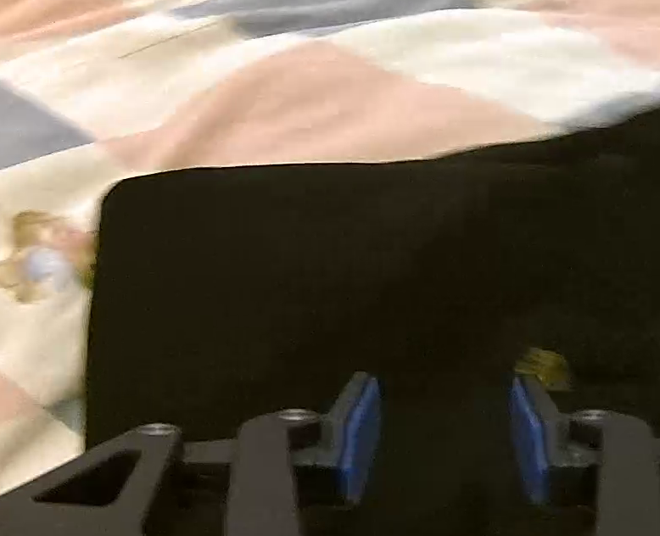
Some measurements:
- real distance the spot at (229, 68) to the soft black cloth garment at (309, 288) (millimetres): 160
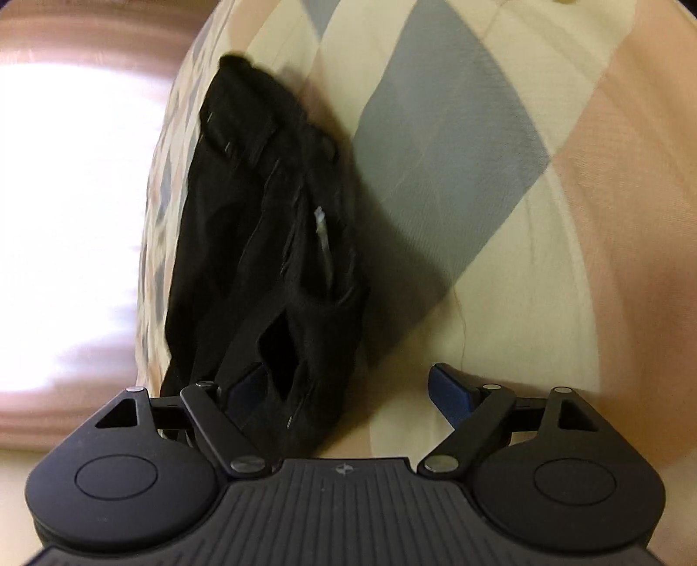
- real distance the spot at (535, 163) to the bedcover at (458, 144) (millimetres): 37
